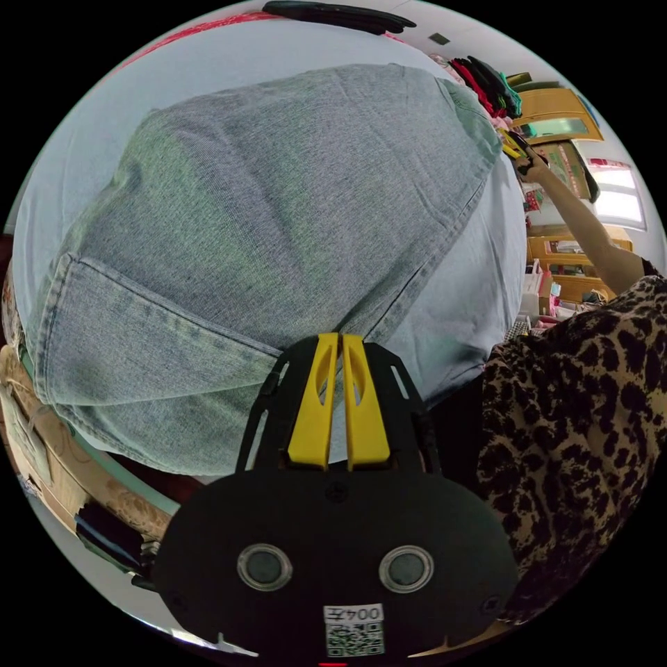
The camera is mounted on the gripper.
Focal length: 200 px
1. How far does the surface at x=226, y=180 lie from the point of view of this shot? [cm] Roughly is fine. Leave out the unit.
10
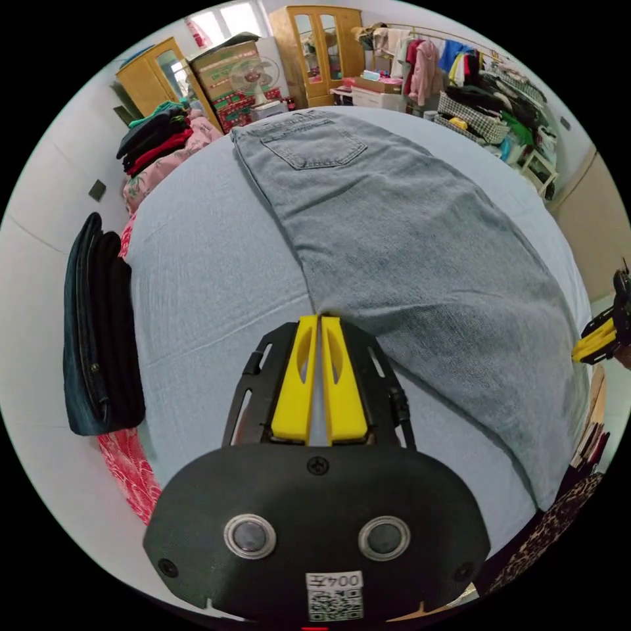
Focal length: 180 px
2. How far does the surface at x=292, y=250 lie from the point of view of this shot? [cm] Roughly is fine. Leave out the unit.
21
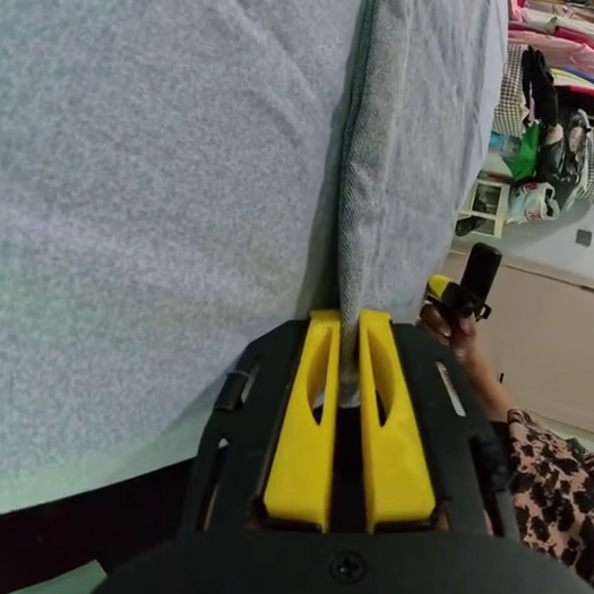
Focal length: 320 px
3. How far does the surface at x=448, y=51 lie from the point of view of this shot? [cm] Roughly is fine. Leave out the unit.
21
